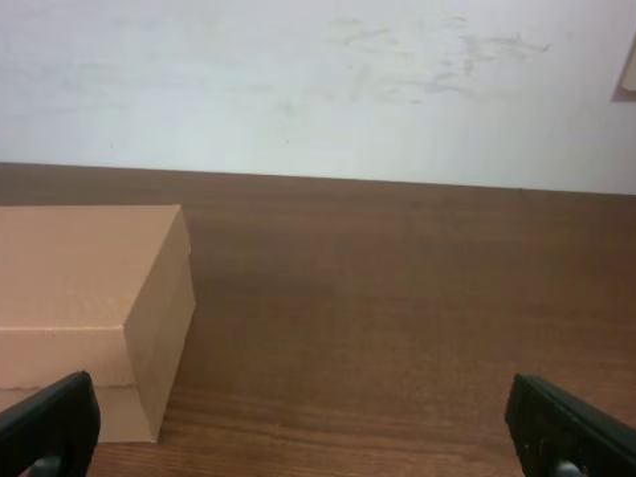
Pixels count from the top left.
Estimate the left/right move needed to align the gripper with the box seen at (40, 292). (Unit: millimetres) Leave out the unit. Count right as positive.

-147

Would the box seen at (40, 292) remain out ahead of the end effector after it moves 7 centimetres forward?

yes

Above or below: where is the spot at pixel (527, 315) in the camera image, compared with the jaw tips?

above

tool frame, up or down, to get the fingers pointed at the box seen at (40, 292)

down

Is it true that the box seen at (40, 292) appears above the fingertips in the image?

yes

